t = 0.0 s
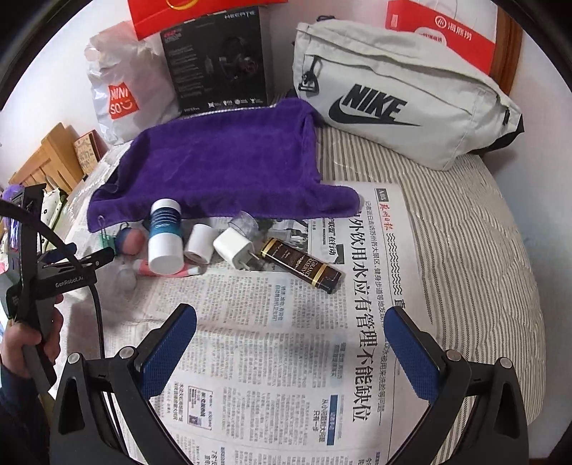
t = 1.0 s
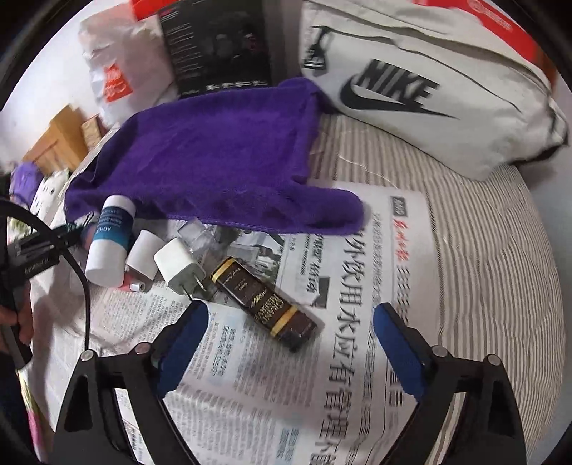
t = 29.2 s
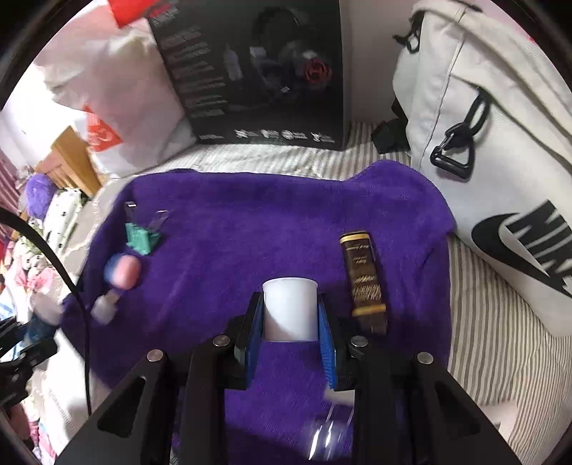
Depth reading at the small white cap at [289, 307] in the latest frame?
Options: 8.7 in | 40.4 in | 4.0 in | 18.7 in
4.0 in

